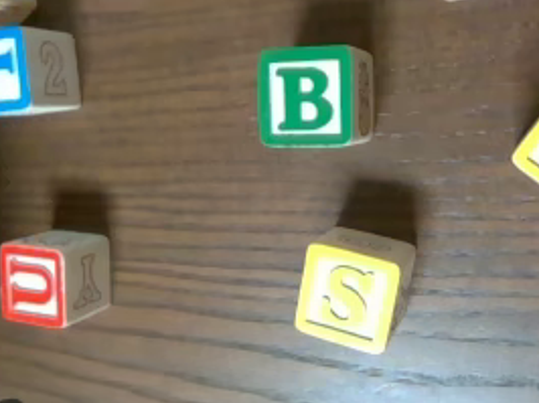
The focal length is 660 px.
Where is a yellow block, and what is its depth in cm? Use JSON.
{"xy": [349, 292], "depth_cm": 20.3}
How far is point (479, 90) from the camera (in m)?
0.212
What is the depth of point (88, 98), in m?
0.263
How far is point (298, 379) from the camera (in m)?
0.246
